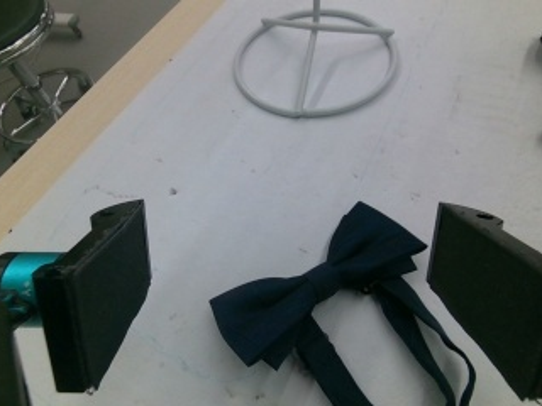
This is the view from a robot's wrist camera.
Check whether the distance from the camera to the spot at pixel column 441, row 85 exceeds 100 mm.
Yes

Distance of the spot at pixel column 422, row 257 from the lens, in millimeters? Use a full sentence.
The spot at pixel column 422, row 257 appears at a camera distance of 218 mm.

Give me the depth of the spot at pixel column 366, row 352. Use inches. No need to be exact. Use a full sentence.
The camera is separated from the spot at pixel column 366, row 352 by 8 in.

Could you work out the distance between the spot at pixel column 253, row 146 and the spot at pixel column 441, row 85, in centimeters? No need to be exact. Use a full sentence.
Measured point to point, the spot at pixel column 253, row 146 and the spot at pixel column 441, row 85 are 15 cm apart.

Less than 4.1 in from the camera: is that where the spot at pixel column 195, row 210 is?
No

